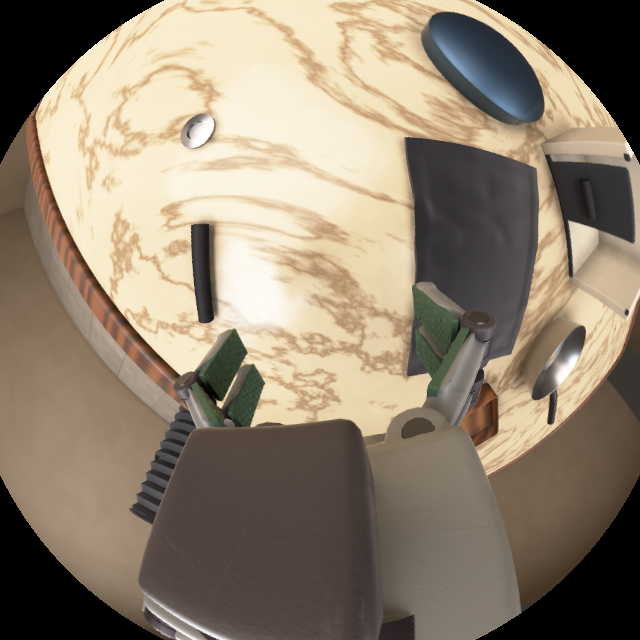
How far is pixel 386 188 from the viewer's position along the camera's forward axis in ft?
0.50

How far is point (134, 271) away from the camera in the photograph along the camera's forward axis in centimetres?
19.1

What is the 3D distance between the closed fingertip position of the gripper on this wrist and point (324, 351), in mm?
102

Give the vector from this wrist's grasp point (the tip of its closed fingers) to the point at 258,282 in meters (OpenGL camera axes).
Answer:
(-0.065, 0.050, -0.063)

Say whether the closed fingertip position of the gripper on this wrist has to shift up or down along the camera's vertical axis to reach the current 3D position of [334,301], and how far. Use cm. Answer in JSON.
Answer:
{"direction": "up", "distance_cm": 3.2}

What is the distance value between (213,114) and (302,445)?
246 millimetres

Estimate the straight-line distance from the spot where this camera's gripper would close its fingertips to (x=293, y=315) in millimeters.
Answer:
88

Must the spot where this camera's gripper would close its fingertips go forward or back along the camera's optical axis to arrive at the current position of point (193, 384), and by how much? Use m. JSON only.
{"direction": "back", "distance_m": 0.048}

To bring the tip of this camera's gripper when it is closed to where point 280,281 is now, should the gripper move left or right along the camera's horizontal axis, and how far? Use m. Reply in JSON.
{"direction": "left", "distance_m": 0.043}

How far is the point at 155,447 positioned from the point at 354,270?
98.56 inches

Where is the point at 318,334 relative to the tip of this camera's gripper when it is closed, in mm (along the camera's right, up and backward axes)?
(-7, -1, -89)

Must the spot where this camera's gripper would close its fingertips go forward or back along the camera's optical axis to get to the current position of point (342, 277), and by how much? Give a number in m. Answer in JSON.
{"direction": "forward", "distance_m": 0.059}

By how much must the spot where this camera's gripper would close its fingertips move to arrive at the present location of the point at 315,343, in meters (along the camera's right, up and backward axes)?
(-0.011, -0.012, -0.095)

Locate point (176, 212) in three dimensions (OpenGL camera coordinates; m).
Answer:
(-0.144, 0.108, -0.162)

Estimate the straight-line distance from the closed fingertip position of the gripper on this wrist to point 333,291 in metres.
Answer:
0.08

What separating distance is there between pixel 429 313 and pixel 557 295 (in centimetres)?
32.8

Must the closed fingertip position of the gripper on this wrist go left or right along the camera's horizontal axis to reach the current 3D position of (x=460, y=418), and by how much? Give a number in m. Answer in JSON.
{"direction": "right", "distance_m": 0.054}

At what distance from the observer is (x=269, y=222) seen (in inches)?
6.73

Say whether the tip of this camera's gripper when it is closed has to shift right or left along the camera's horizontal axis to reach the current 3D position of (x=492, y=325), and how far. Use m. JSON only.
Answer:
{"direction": "right", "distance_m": 0.060}

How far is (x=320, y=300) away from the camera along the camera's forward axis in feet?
0.68
